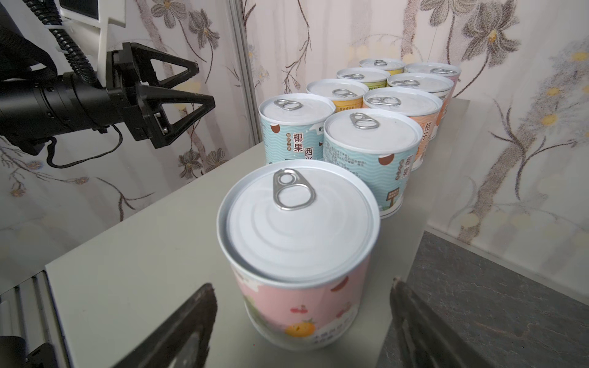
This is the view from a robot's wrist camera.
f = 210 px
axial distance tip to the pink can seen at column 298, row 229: 11mm.
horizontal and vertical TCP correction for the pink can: 1mm left, 27mm up.
